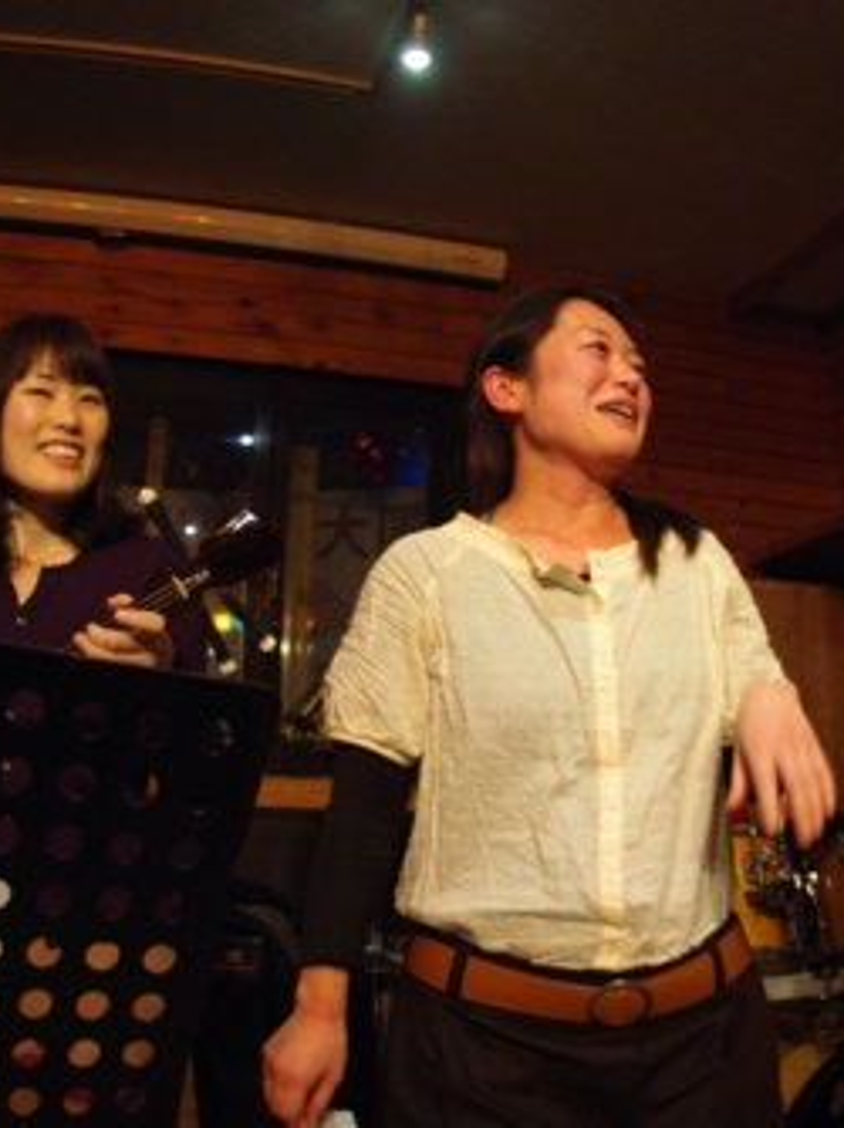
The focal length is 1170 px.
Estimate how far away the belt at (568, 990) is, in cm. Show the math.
Opposite edges: (406, 971), (750, 955)
Physical size ≈ 32.3 cm
Apparent size = sqrt((750 - 406)^2 + (971 - 955)^2) = 344 px
Depth = focal length * physical size / apparent size = 1170 * 32.3 / 344 = 109.9 cm
